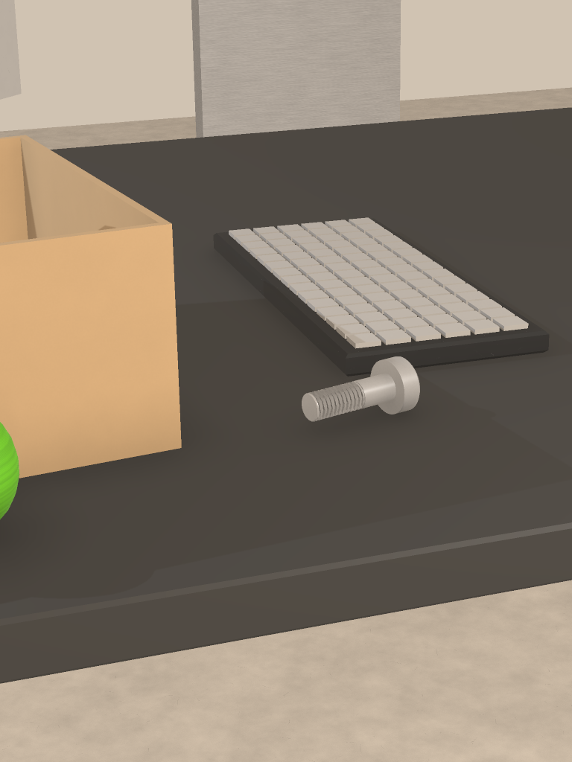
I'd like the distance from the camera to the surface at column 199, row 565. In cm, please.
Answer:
About 69 centimeters
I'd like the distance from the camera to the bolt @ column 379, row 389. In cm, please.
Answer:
About 84 centimeters
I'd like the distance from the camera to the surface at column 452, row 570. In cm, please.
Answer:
About 71 centimeters
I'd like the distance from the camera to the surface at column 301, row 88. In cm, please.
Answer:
About 254 centimeters
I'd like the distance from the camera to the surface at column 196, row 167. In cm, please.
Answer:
About 146 centimeters
